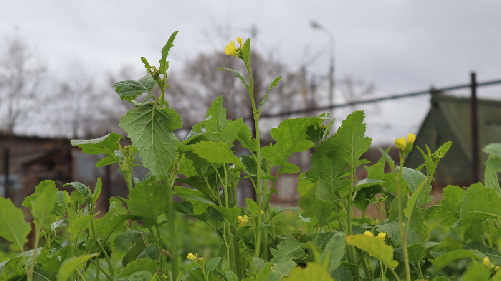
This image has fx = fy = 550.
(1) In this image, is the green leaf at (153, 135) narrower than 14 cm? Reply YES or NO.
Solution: YES
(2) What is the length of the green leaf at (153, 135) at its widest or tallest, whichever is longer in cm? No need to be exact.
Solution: 9 cm
